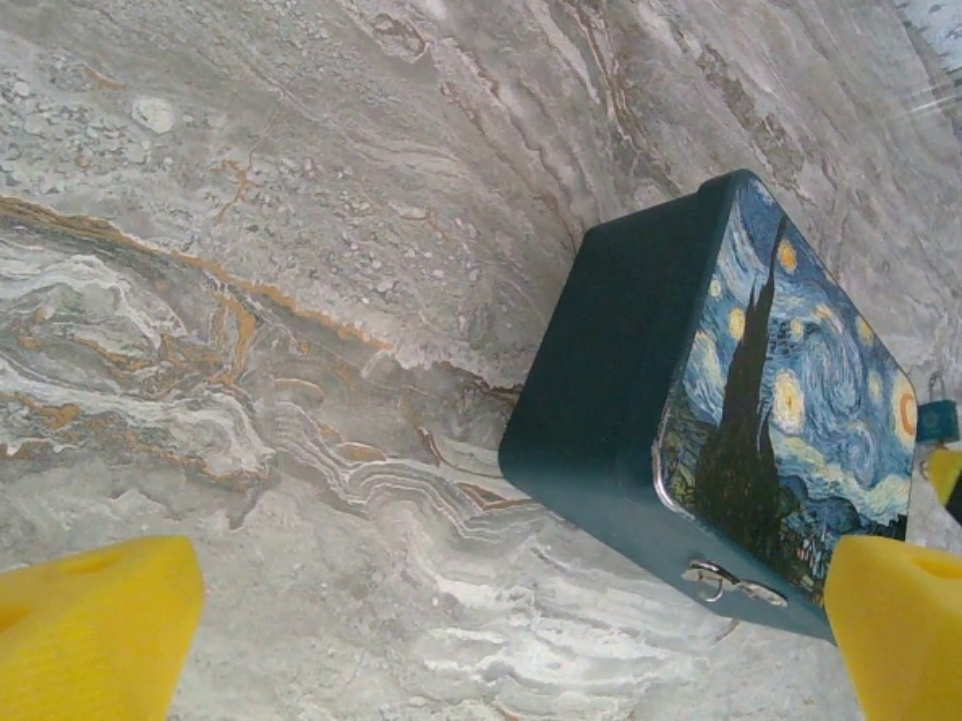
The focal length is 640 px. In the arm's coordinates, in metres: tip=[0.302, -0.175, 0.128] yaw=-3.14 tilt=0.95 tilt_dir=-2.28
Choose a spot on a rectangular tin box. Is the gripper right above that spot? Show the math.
Rectangular tin box: at (625, 365)
Where the gripper would land: (235, 519)
Gap right in the picture ~ 0.098 m
Gap up in the picture ~ 0.046 m
Picture right, in the arm's axes = (cos(yaw), sin(yaw)) = (cos(-3.14), sin(-3.14)) = (-1.000, -0.002)
Picture up, in the arm's axes = (-sin(yaw), cos(yaw)) = (0.002, -1.000)
Move = gap right * picture right + gap up * picture up = 0.098 * (-1.000, -0.002) + 0.046 * (0.002, -1.000) = (-0.098, -0.046) m
Target = tip + move = (0.302, -0.175) + (-0.098, -0.046) = (0.204, -0.221) m
Length of the move = sqrt((-0.098)**2 + (-0.046)**2) = 0.108 m
Lined up (within 0.02 m)? 0.108 >= 0.02, so no
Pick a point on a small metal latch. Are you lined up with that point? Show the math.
Small metal latch: at (736, 584)
Where the gripper would land: (235, 519)
Gap right in the picture ~ 0.152 m
Gap up in the picture ~ -0.026 m
Picture right, in the arm's axes = (cos(yaw), sin(yaw)) = (cos(-3.14), sin(-3.14)) = (-1.000, -0.002)
Picture up, in the arm's axes = (-sin(yaw), cos(yaw)) = (0.002, -1.000)
Move = gap right * picture right + gap up * picture up = 0.152 * (-1.000, -0.002) + (-0.026) * (0.002, -1.000) = (-0.152, 0.026) m
Target = tip + move = (0.302, -0.175) + (-0.152, 0.026) = (0.150, -0.149) m
Length of the move = sqrt((-0.152)**2 + 0.026**2) = 0.154 m
Lined up (within 0.02 m)? 0.154 >= 0.02, so no
